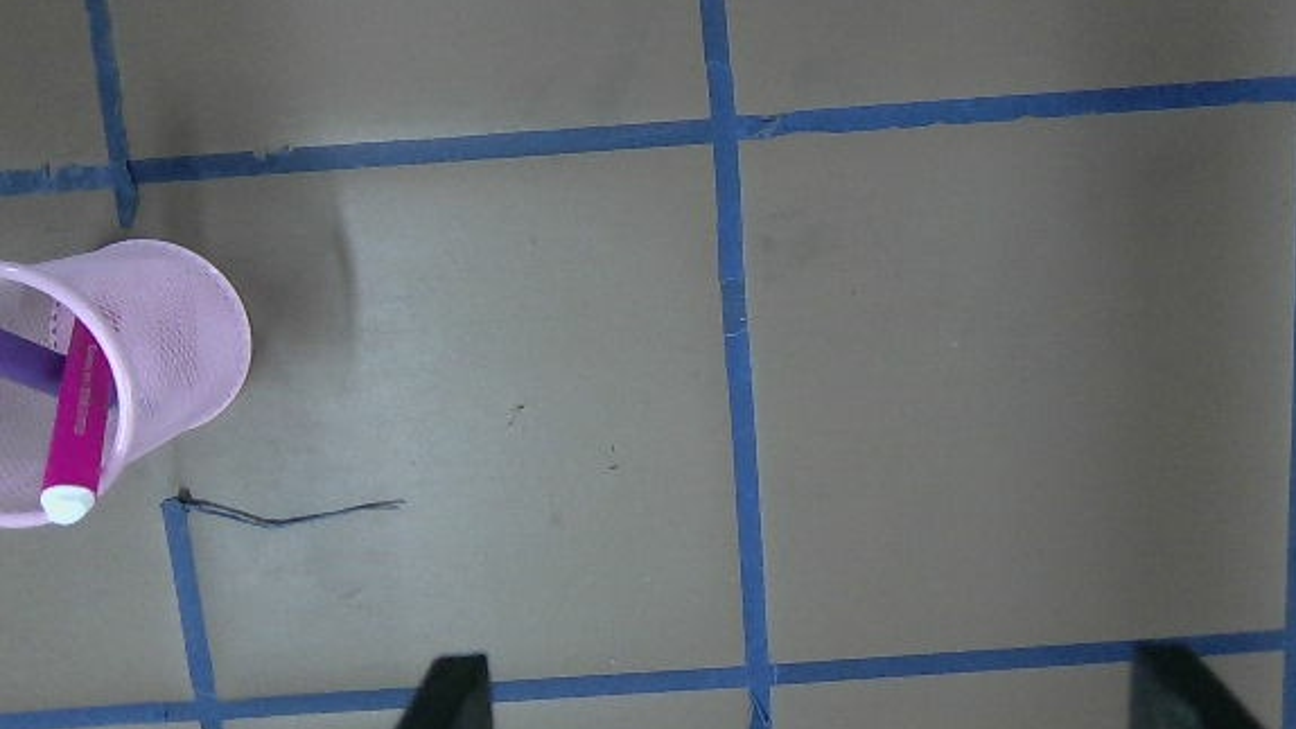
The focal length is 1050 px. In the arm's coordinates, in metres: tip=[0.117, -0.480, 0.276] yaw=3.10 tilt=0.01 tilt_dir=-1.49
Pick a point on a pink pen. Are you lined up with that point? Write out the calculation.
Pink pen: at (73, 466)
Spot straight below the gripper: (758, 363)
Gap right in the picture ≈ -0.225 m
Gap up in the picture ≈ -0.010 m
Picture right, in the arm's axes = (cos(yaw), sin(yaw)) = (cos(3.10), sin(3.10)) = (-0.999, 0.042)
Picture up, in the arm's axes = (-sin(yaw), cos(yaw)) = (-0.042, -0.999)
Move = gap right × picture right + gap up × picture up = -0.225 × (-0.999, 0.042) + (-0.010) × (-0.042, -0.999) = (0.225, 0.001) m
Goal = tip + move = (0.117, -0.480) + (0.225, 0.001) = (0.342, -0.479) m
Distance to move = √(0.225² + 0.001²) = 0.225 m
Lined up (within 0.02 m)? 0.225 ≥ 0.02, so no
